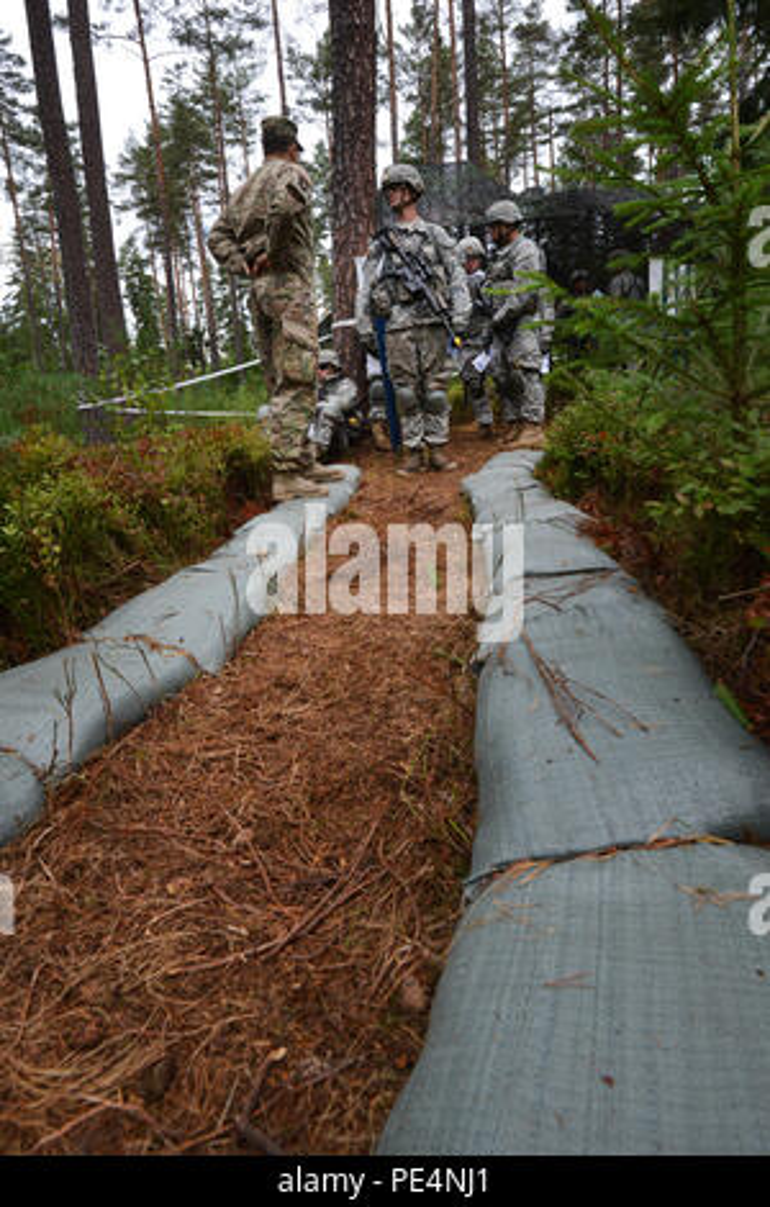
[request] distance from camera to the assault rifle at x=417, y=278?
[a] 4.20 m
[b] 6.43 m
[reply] a
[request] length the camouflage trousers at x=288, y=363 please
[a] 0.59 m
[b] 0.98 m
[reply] b
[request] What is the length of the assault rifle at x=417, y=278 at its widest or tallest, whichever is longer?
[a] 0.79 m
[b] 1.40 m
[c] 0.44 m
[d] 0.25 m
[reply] a
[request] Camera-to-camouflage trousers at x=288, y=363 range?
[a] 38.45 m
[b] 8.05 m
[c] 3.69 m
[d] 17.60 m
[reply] c
